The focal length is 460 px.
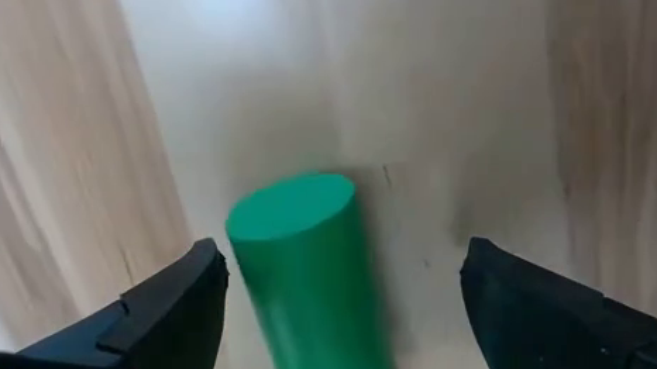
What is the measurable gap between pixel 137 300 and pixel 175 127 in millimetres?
49

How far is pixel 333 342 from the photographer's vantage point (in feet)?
0.332

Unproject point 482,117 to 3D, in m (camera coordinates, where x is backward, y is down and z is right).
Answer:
(-0.103, -0.015, 0.034)

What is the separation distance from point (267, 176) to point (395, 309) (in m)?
0.051

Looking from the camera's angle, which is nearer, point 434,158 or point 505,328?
point 505,328

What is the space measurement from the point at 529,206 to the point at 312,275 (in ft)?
0.182

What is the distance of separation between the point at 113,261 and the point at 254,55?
72mm

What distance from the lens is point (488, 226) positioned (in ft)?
0.376

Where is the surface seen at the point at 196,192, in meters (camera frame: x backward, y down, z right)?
(-0.115, 0.002, -0.034)

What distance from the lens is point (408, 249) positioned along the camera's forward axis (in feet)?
0.389

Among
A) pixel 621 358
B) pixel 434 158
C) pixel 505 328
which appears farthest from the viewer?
pixel 434 158

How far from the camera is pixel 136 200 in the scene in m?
0.117

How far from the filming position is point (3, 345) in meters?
0.143

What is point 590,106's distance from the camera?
101mm

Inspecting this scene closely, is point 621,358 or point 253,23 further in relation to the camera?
point 253,23

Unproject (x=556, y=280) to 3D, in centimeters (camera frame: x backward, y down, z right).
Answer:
(-8.3, 1.7, 4.0)

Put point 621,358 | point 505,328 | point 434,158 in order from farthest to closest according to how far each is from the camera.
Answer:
1. point 434,158
2. point 505,328
3. point 621,358

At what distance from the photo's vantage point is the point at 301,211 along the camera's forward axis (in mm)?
97

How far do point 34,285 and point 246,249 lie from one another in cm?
8.2

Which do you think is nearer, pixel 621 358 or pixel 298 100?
pixel 621 358

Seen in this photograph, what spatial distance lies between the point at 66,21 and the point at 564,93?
0.111 metres

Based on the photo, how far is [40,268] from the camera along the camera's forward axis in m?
0.128

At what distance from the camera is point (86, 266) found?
0.127 meters
